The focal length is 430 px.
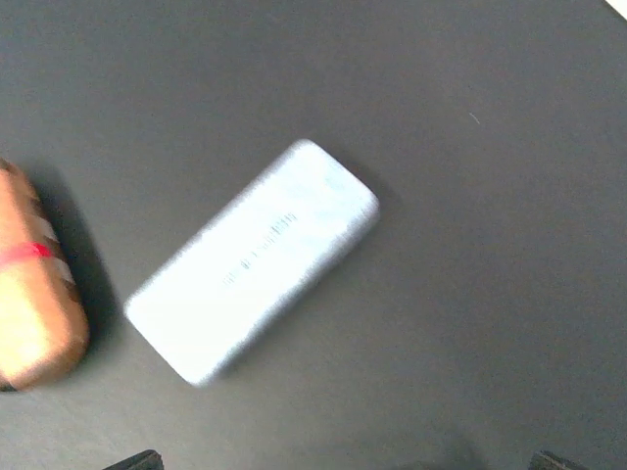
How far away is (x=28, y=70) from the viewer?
0.348m

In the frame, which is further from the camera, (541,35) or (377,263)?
(541,35)

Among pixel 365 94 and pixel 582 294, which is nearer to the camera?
pixel 582 294

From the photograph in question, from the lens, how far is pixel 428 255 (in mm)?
294

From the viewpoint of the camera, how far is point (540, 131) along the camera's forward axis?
0.324m

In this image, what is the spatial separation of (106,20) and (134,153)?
0.435ft

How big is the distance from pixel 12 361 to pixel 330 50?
0.307 metres

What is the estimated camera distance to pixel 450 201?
0.306 m

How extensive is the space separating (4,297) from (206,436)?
0.465ft

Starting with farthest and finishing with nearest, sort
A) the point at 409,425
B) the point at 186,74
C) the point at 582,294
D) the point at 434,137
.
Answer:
the point at 186,74
the point at 434,137
the point at 582,294
the point at 409,425

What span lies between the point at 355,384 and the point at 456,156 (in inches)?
7.19

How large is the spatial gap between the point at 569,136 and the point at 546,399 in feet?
0.657

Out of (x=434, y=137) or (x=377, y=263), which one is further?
(x=434, y=137)

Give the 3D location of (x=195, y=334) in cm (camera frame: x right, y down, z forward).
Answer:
(-6.7, 5.7, 24.7)

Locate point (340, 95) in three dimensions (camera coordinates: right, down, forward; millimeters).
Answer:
(22, -111, 337)

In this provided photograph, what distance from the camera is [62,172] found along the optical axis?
1.046ft

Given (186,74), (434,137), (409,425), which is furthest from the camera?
(186,74)

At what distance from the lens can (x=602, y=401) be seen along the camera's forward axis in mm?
261

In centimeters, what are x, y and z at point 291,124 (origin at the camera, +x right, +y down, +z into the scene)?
(-1.6, -8.5, 32.8)

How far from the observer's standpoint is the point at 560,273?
288 millimetres

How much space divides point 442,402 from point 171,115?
0.932ft

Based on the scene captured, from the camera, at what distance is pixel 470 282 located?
0.287 meters

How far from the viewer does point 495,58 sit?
34.6cm
